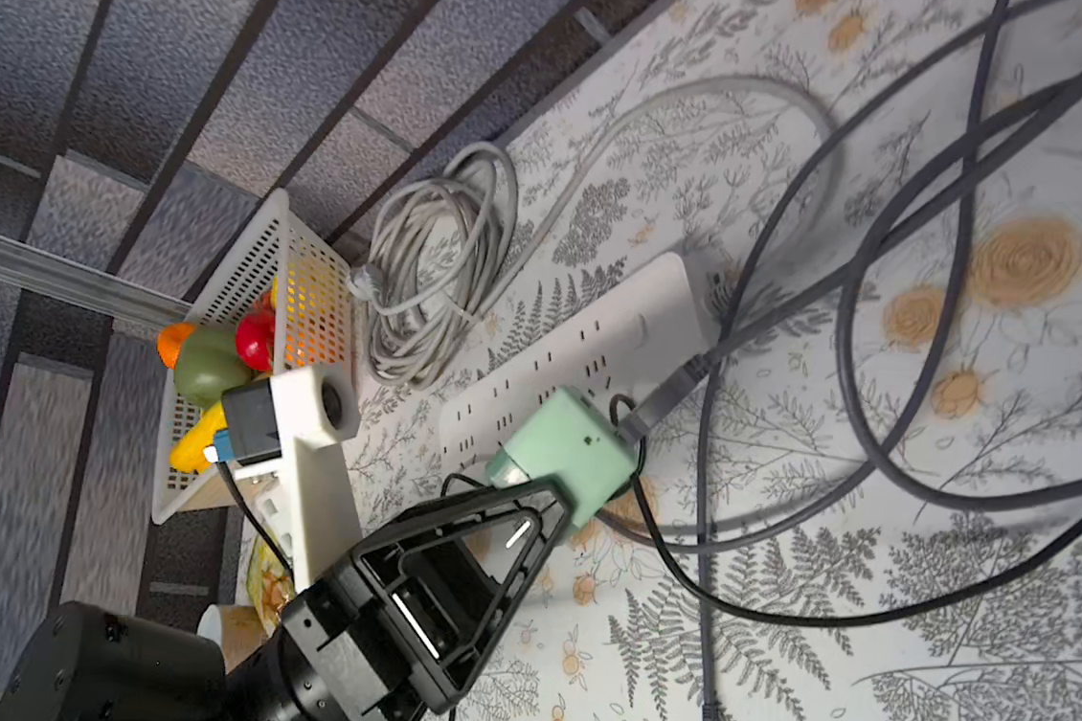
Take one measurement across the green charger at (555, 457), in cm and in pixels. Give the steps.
Actual size ≈ 4.0 cm
Opposite edges: (522, 424), (602, 504)
Size in pixels = √((602 - 522)² + (504 - 424)²) = 113 px
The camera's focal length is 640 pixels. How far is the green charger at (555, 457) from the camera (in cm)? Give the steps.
Distance from the camera = focal length · actual size / size in pixels = 640 · 4.0 / 113 = 22.7 cm
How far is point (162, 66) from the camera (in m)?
0.56
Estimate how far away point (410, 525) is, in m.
0.24
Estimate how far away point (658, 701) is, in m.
0.36
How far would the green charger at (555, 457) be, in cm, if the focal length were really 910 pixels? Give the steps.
Distance from the camera = focal length · actual size / size in pixels = 910 · 4.0 / 113 = 32.2 cm
